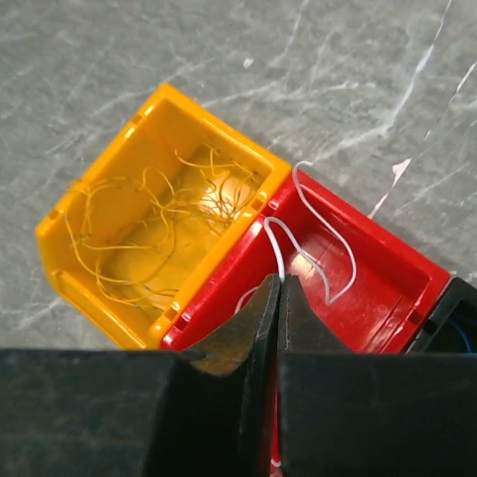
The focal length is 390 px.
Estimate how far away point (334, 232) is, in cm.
28.2
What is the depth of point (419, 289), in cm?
25.7
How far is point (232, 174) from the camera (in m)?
0.341
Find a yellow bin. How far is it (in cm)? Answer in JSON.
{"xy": [142, 229], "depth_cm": 34.0}
